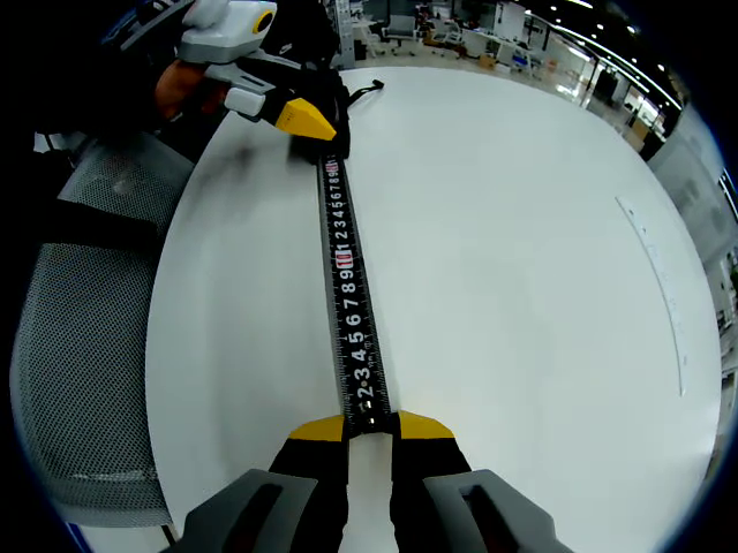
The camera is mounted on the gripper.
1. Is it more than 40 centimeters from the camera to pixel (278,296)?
No.
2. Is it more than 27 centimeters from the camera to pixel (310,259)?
No.
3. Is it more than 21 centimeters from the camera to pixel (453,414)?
No.
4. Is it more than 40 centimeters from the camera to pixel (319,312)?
No.
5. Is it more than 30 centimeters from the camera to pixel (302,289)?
No.
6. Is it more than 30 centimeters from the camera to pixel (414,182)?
No.
